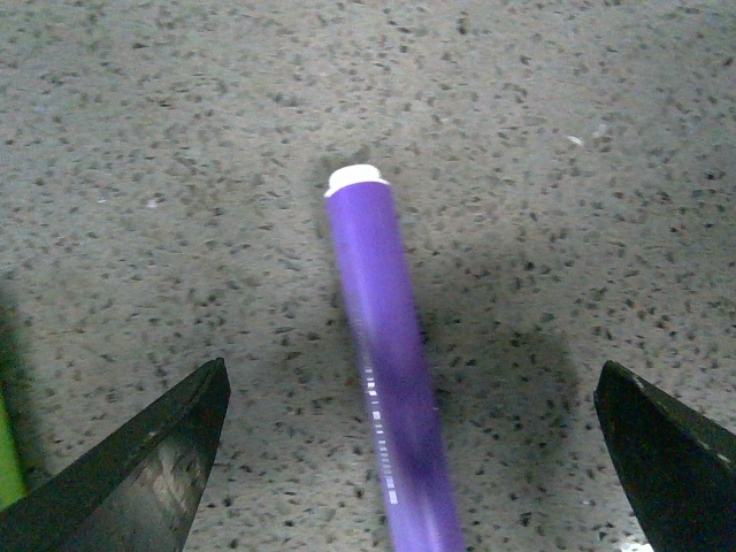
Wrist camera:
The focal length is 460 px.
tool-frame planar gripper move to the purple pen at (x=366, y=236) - 0.9 centimetres left and 2.9 centimetres up
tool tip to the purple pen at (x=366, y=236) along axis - 1.1 centimetres
